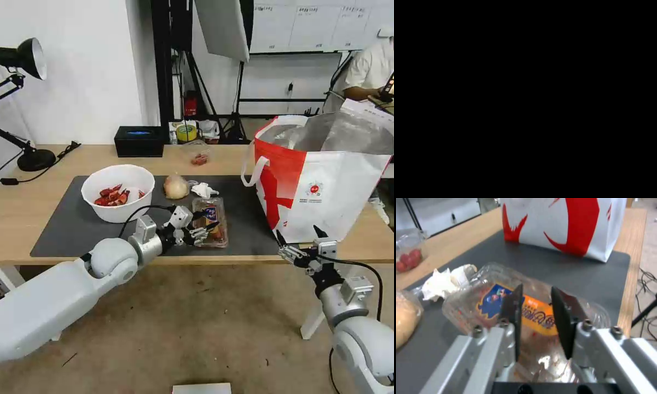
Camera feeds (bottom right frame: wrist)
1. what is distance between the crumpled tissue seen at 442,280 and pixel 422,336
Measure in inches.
About 3.0 inches.
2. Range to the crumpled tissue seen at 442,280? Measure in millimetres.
About 235 millimetres.
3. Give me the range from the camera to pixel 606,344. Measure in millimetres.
About 63 millimetres.
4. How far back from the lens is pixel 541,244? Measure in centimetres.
About 32.7 centimetres.
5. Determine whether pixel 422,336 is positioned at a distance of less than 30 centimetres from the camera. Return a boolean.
True
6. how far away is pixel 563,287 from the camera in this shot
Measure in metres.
About 0.242 metres.
